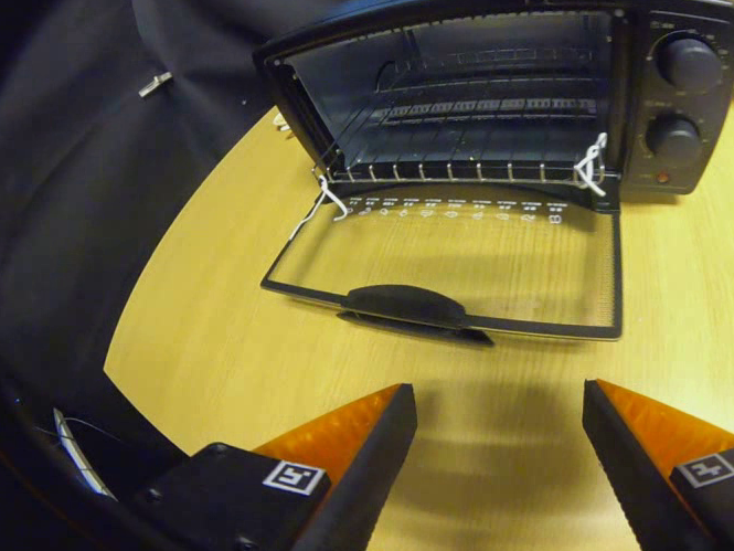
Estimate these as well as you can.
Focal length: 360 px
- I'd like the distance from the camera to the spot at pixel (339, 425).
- roughly 12.1 centimetres
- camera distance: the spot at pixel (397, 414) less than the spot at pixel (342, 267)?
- yes
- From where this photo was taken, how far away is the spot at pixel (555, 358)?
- roughly 20.4 centimetres
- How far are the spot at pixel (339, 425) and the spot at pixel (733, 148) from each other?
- roughly 42.7 centimetres
